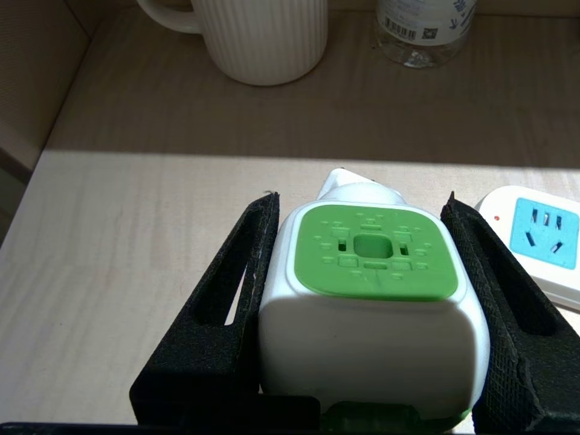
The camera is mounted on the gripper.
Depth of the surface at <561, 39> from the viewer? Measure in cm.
It's 29 centimeters away.
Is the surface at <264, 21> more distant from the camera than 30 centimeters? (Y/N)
N.
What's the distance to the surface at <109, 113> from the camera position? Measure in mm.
Depth: 290 millimeters.
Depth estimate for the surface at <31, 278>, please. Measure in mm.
About 240 millimeters.
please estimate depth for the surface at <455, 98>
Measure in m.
Approximately 0.27 meters.
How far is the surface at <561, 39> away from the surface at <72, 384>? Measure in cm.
~40 centimeters
